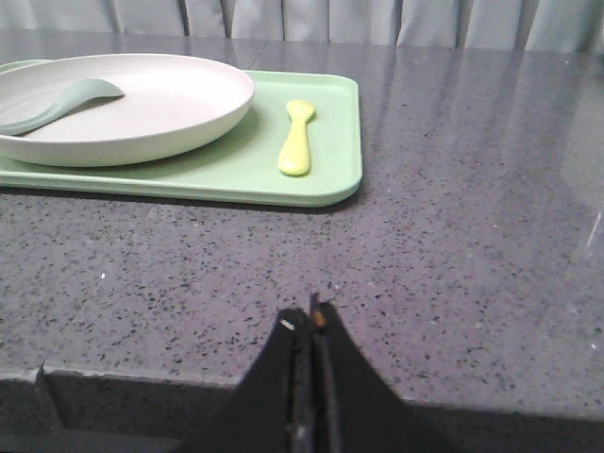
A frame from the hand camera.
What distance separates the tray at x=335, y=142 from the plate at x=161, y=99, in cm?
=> 18.0 cm.
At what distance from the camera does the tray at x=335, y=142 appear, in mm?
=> 374 mm.
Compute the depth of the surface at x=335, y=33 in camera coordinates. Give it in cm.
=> 71.4 cm.
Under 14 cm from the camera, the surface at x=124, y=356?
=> No.
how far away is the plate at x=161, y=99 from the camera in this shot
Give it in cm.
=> 44.1 cm.
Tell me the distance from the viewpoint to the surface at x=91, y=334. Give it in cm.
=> 19.7 cm.
